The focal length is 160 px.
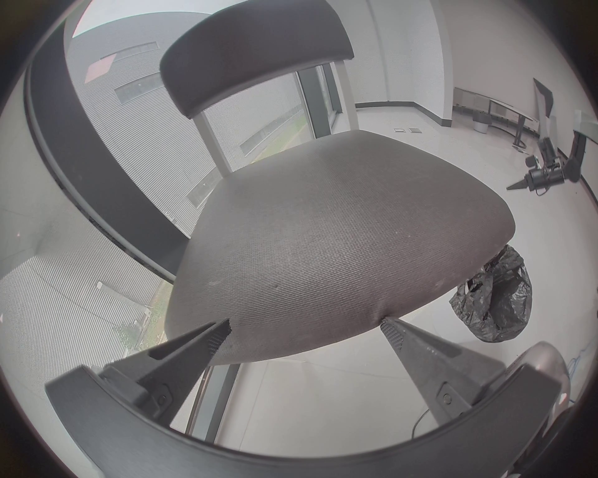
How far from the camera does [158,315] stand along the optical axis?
30.6cm

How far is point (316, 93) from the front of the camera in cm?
102.4

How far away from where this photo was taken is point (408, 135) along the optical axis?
1.175 metres

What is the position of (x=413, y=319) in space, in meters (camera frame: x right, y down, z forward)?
(0.369, 0.258, 0.419)

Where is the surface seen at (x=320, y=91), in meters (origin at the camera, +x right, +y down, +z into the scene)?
(0.182, -1.205, 1.022)

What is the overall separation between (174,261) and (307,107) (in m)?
1.473

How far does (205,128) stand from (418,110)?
121.49 inches

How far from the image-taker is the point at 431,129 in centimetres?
118.2

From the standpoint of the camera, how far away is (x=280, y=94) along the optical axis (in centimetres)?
79.4

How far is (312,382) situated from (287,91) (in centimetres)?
153.5

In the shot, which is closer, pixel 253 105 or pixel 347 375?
pixel 347 375

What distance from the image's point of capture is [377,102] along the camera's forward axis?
202.9 cm

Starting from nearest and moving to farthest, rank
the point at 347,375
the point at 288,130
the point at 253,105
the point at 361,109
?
1. the point at 347,375
2. the point at 253,105
3. the point at 288,130
4. the point at 361,109

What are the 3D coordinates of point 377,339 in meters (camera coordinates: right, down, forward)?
(0.242, 0.311, 0.422)

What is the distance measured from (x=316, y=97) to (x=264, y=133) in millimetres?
790

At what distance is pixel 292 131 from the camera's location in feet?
3.186

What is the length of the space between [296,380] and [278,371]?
0.225 feet

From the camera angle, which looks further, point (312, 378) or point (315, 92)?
point (315, 92)

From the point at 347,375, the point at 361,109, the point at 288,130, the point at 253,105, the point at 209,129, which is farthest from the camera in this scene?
the point at 361,109

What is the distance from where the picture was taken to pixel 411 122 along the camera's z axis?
1399mm

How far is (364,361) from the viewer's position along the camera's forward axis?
0.393 metres

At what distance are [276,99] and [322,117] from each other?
57.6cm

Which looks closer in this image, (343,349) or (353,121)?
(353,121)
